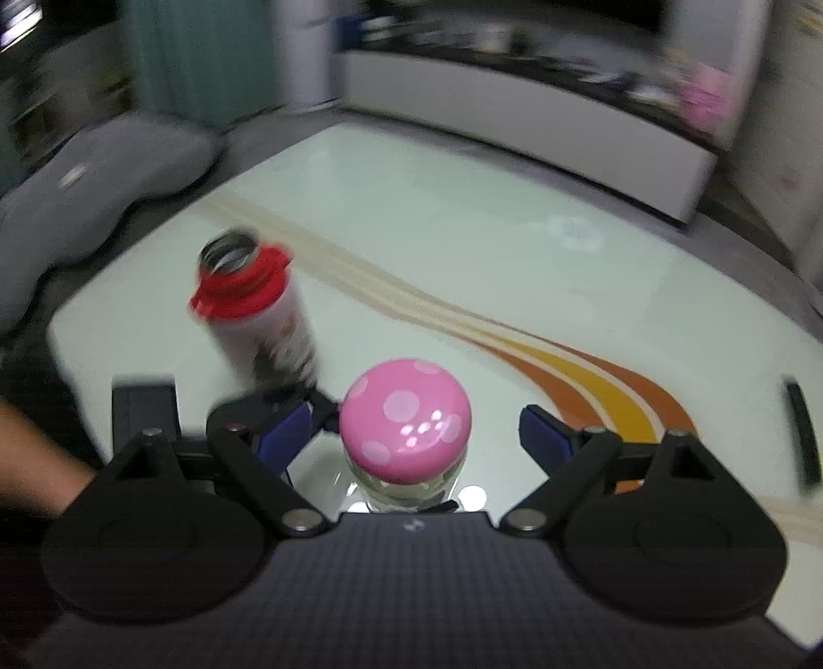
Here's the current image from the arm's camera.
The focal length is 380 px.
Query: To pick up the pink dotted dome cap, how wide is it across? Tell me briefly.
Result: Edge to edge, the pink dotted dome cap spans 0.061 meters.
